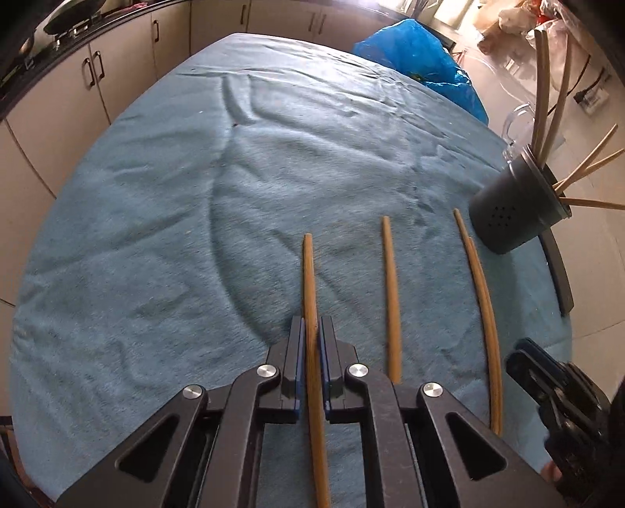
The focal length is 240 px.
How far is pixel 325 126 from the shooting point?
7.95 inches

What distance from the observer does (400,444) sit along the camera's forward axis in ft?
0.151

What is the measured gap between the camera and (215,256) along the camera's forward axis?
0.431 feet

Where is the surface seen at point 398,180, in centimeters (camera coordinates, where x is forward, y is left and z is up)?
(19.6, -7.8, 7.2)

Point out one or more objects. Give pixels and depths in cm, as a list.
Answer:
- blue cloth (156, 235): 12.6 cm
- dark holder (512, 211): 15.9 cm

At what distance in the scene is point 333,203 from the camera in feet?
0.547

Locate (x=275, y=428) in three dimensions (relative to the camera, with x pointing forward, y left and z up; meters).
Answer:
(0.103, 0.019, -0.088)

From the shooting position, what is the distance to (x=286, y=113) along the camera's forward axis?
0.198m

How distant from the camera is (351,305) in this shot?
141 mm

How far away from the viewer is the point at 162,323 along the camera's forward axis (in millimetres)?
109

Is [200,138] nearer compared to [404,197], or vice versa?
[200,138]

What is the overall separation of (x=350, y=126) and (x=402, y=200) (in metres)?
0.095

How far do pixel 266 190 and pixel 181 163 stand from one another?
0.231 feet

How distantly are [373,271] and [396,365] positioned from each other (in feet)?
0.206

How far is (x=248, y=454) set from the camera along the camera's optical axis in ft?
0.150

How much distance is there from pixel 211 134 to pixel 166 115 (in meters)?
0.063

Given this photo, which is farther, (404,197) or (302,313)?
(404,197)

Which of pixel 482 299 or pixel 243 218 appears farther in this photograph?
pixel 482 299
